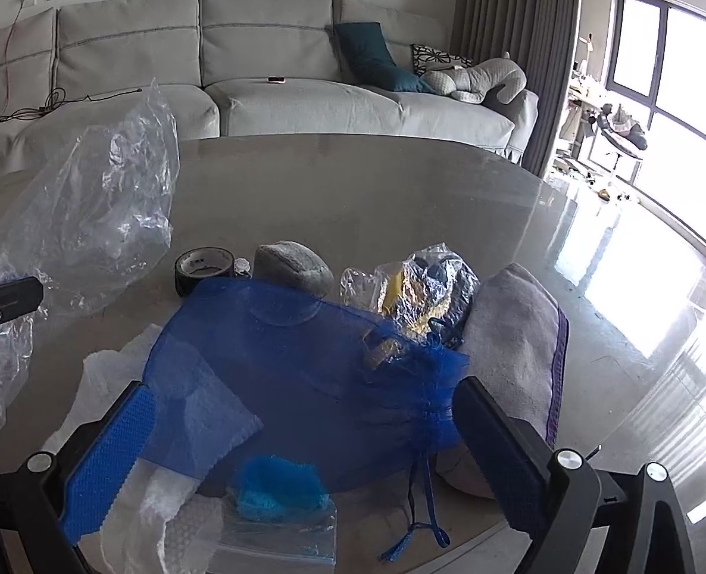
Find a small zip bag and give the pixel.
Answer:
[280,548]

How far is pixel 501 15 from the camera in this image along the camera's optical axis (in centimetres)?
175.6

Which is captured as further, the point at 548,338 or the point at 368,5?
the point at 368,5

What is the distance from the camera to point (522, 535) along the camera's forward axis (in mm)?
153

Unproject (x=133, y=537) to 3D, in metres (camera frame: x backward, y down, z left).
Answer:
(-0.100, 0.101, 0.082)

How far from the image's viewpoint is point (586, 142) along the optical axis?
2894 mm

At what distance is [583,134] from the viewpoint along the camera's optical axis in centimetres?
286.6

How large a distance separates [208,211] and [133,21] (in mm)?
1608

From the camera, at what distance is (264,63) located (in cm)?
149.2

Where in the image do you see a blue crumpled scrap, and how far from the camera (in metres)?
(277, 483), 0.147 metres

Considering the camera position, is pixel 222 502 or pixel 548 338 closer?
pixel 222 502

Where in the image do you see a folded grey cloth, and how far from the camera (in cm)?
(518, 346), 22.3 cm

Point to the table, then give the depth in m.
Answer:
[364, 179], 0.504 m

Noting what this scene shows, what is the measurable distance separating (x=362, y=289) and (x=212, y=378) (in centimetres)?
10.6

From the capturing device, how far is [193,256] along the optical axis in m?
0.28

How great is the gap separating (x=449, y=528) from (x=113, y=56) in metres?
1.87

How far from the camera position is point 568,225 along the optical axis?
1.698 ft

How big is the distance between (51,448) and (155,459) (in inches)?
2.47

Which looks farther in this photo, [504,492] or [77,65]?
[77,65]

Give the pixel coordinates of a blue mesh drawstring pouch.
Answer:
[304, 376]

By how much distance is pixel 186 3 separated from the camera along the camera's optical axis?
123.8cm

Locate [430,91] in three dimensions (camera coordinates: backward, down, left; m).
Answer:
(-1.621, -0.963, -0.416)
